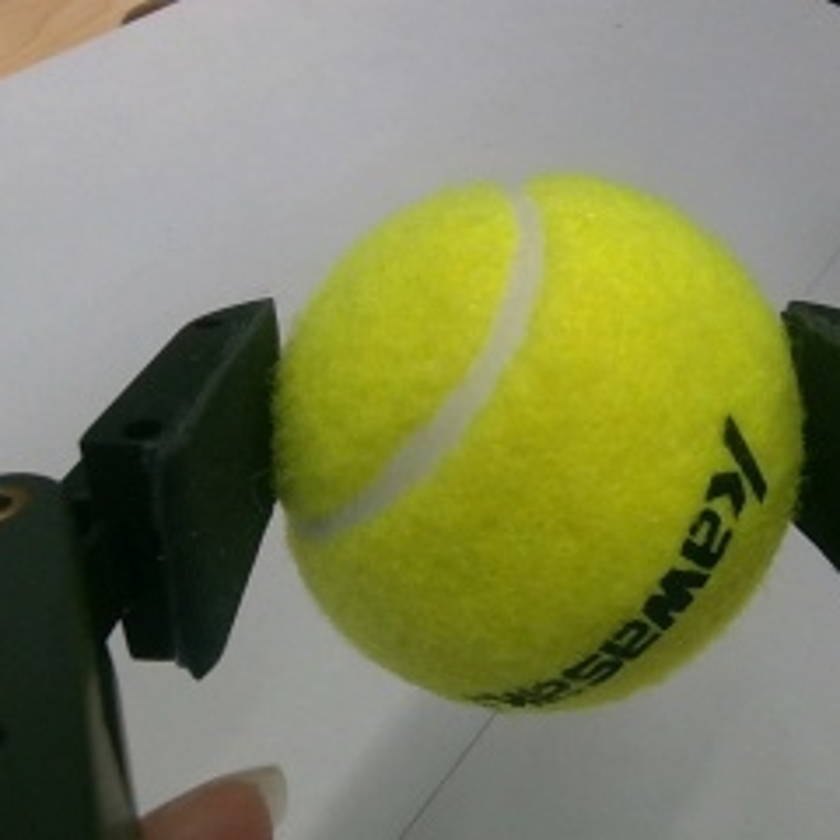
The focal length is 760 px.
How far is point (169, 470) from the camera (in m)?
0.07
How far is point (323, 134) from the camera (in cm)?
30.6
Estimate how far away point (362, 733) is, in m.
0.18
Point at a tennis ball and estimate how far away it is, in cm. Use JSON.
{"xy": [537, 414], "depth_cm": 7.8}
